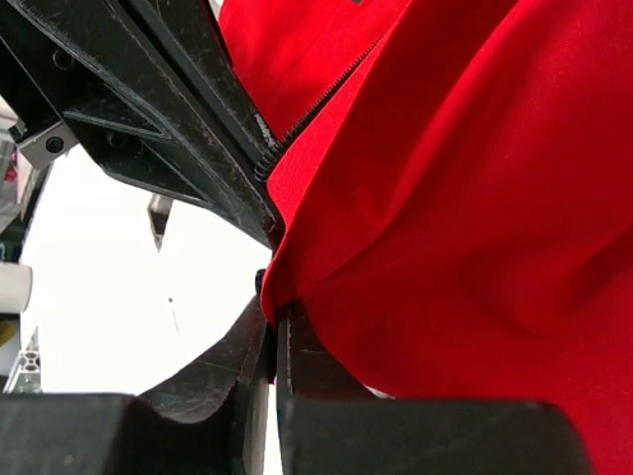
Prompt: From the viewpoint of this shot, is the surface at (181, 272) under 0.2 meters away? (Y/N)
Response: N.

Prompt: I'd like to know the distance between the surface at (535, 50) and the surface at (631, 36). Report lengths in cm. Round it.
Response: 2 centimeters.

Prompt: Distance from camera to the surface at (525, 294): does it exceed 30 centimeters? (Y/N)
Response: N.

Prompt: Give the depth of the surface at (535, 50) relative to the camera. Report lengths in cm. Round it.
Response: 12 centimeters.

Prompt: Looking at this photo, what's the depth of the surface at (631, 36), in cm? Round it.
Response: 11 centimeters.

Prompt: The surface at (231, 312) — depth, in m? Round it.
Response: 0.34 meters.

